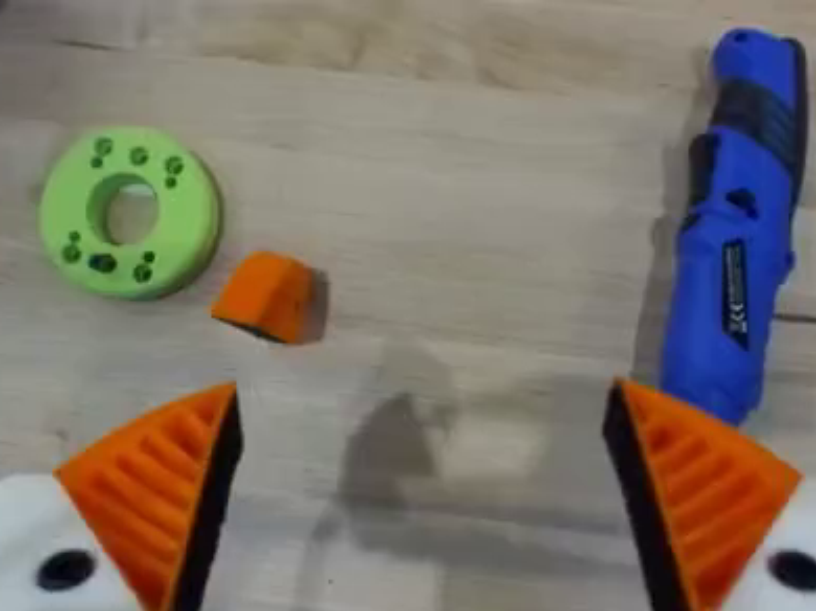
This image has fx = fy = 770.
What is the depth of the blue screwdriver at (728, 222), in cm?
34.9
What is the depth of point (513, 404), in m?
0.394
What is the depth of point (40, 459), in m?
0.405
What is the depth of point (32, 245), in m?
0.412
